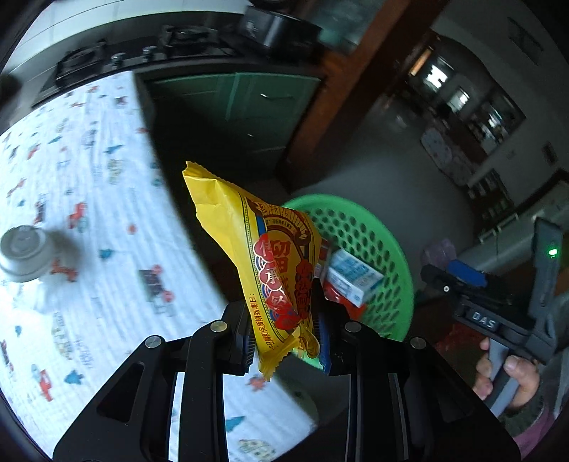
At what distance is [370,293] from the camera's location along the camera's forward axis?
35.1 cm

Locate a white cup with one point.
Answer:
[25, 253]

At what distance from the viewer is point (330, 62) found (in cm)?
73.8

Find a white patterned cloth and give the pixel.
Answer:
(89, 198)

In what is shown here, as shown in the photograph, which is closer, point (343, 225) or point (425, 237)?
point (343, 225)

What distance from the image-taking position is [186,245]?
216mm

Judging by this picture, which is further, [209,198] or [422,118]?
[422,118]

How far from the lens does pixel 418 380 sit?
0.046 metres

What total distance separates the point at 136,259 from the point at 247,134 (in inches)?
32.15

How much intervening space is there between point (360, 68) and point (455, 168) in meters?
3.107

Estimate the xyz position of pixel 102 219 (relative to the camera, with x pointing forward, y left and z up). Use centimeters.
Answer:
(18.8, 21.3, 1.1)

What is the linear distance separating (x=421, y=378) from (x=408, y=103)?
577.6cm

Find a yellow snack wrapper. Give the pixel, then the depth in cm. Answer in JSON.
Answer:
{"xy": [256, 249], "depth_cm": 8.3}

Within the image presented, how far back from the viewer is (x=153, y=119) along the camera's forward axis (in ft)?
1.453

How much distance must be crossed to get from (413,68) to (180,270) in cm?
581.8

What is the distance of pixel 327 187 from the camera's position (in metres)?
1.505

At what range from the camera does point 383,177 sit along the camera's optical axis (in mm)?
1867

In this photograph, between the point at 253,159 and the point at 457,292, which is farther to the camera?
the point at 253,159

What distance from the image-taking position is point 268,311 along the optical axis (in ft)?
0.270

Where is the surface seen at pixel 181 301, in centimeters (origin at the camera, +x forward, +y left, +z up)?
(18.7, 10.1, -7.0)
